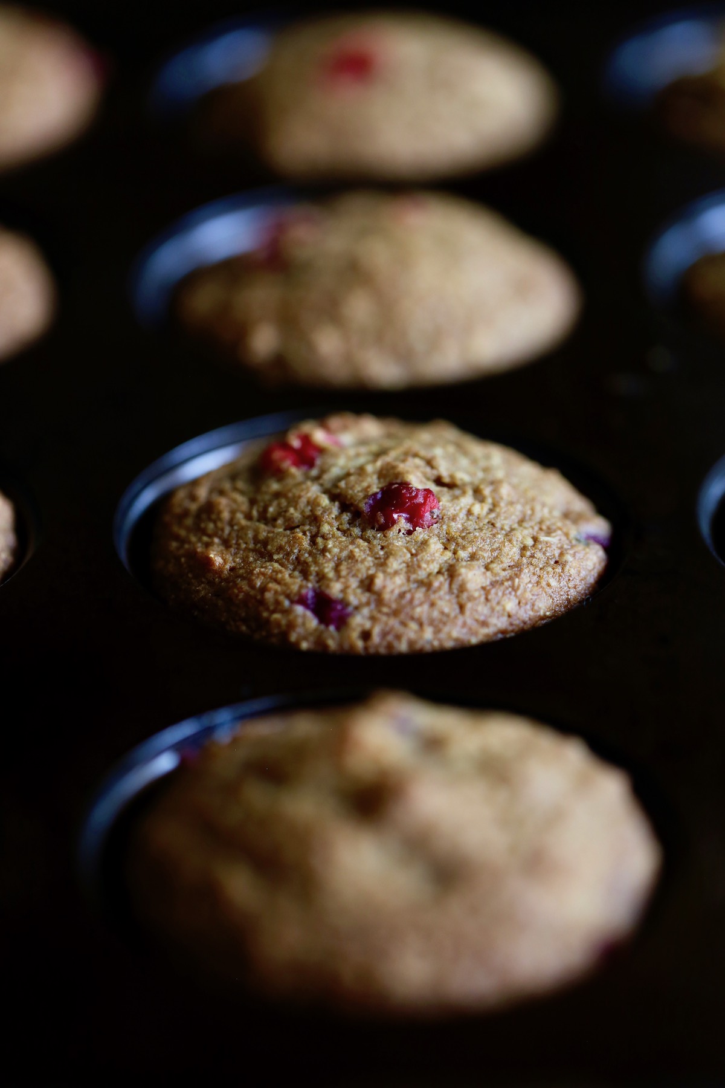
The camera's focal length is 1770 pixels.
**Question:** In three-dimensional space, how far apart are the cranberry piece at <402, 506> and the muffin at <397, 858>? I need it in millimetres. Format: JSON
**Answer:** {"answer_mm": 63}

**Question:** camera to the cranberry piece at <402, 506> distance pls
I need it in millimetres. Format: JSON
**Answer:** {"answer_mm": 264}

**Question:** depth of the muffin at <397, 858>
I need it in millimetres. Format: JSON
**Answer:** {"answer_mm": 220}

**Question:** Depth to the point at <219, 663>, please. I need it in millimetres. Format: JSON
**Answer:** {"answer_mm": 247}

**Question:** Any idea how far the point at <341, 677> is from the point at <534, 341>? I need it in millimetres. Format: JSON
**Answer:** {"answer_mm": 101}

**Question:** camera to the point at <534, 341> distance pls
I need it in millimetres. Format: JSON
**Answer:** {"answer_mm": 323}

